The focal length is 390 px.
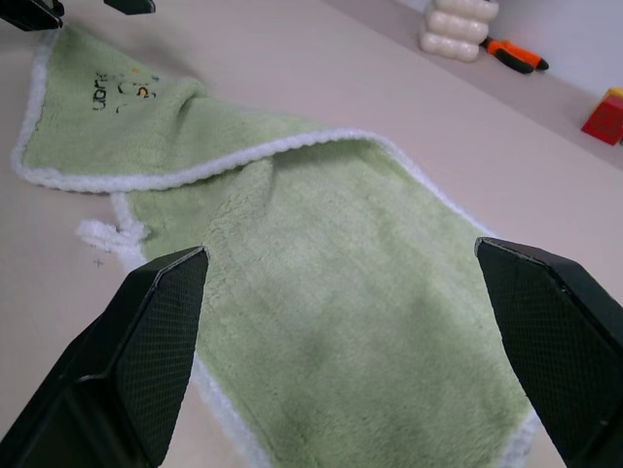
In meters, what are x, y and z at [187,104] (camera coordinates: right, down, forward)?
(-0.096, -0.104, 0.310)

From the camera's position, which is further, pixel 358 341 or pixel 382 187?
pixel 382 187

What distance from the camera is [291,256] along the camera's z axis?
8.90 inches

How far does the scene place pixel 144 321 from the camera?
0.216ft

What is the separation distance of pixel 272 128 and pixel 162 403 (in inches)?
9.01

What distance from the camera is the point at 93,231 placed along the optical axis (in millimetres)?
220

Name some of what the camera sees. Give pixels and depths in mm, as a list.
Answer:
- white loop tag (103,234): 220 mm

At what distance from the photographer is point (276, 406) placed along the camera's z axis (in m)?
0.17

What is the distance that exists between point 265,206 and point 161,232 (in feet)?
0.21

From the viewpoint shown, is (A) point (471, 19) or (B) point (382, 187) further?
(A) point (471, 19)

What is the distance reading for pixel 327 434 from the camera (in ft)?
0.53

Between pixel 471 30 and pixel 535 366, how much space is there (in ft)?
1.87

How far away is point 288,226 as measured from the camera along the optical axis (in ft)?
0.79

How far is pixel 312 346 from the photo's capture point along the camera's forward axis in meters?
0.19

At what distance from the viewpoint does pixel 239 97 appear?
1.164ft

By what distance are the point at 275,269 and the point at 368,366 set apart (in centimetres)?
7.2

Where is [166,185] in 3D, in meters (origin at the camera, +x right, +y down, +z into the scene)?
(-0.090, -0.031, 0.249)

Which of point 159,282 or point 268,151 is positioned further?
point 268,151
